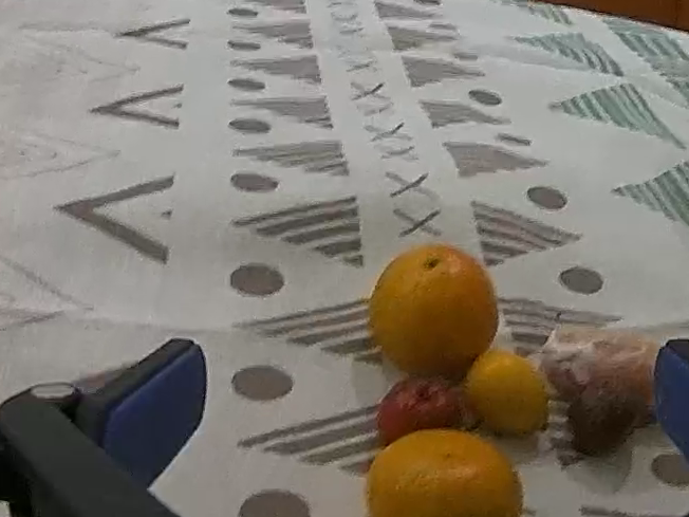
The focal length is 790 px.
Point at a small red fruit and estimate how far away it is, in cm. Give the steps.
Location: (422, 404)
Edge pixels: (377, 416), (463, 396)
Apparent span = sqrt((463 - 377)^2 + (416 - 396)^2) = 88 px
Physical span ≈ 2.5 cm
Distance from the camera = focal length * physical span / apparent span = 790 * 2.5 / 88 = 22.4 cm
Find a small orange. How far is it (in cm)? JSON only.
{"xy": [445, 499], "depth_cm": 17.5}
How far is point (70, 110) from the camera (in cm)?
32.6
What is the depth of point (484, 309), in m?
0.242
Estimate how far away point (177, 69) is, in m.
0.379
